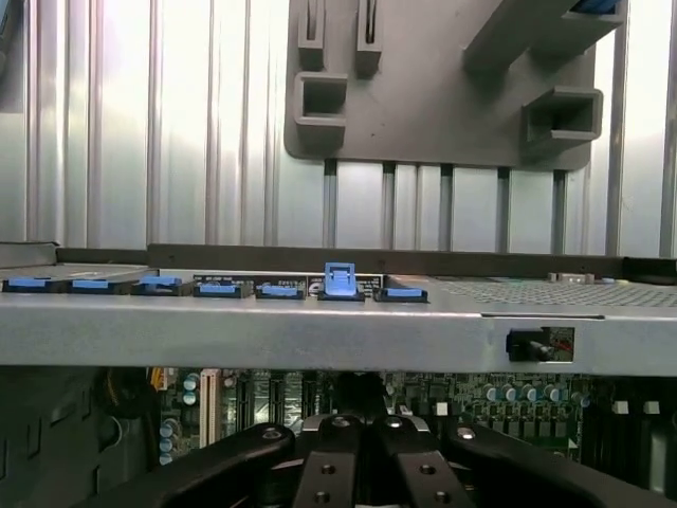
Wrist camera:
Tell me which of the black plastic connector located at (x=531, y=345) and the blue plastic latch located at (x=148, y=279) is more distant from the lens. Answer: the blue plastic latch
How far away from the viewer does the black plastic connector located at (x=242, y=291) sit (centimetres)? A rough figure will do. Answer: 14 cm
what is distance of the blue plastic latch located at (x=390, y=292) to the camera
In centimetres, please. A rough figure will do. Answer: 14 cm
